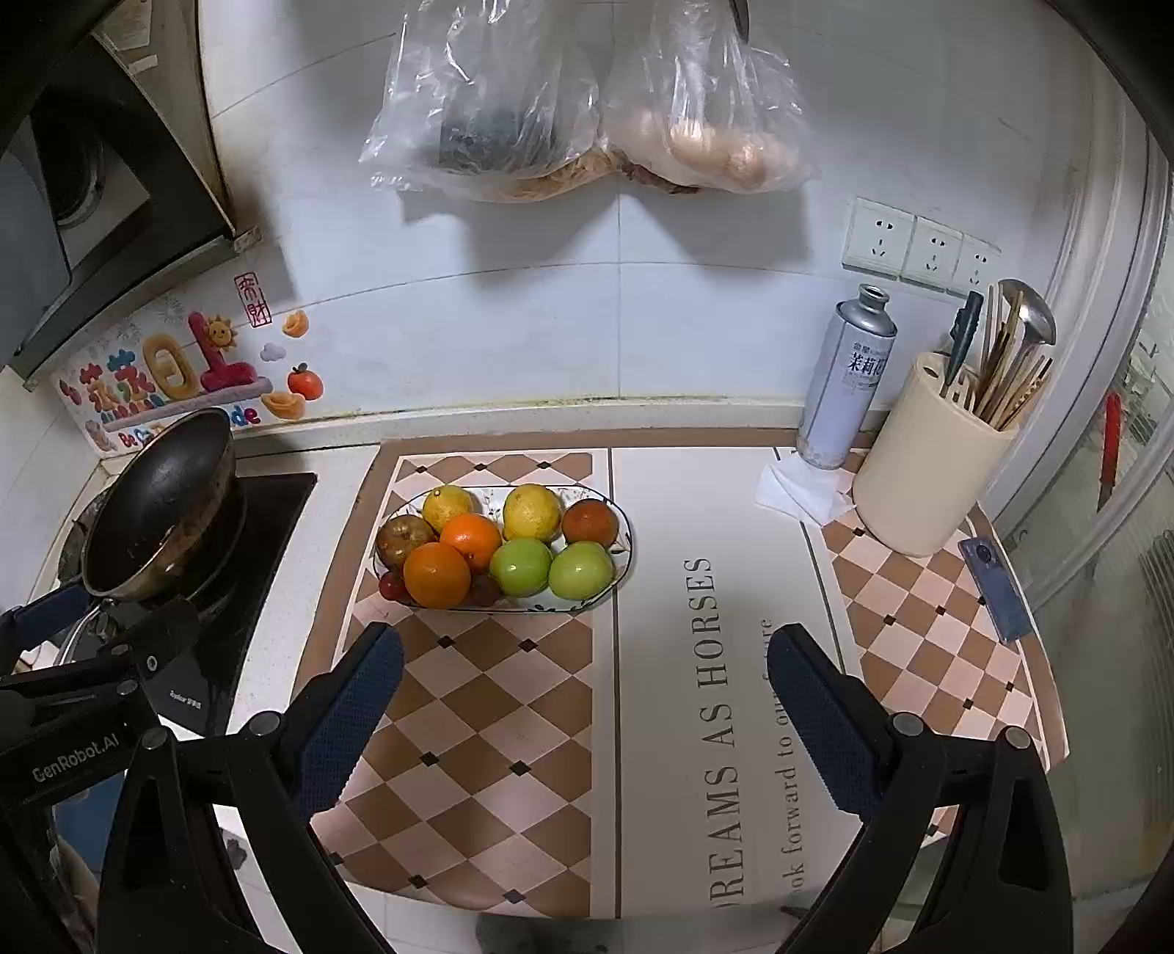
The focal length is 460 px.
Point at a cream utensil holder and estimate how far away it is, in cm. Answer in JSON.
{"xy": [927, 468], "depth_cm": 37.8}
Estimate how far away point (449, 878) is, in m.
0.27
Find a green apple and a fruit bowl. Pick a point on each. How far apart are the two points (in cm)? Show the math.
Green apple: at (519, 564), depth ~ 41.6 cm
Fruit bowl: at (491, 498), depth ~ 51.9 cm
Gap across the image ~ 7.8 cm
Depth gap = 51.9 - 41.6 = 10.3 cm
Straight-line distance = sqrt(gap across the image**2 + depth gap**2) = sqrt(7.8**2 + 10.3**2) = 12.9 cm
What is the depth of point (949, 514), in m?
0.39
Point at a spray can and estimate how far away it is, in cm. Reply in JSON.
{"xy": [862, 332], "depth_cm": 40.5}
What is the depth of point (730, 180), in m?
0.28
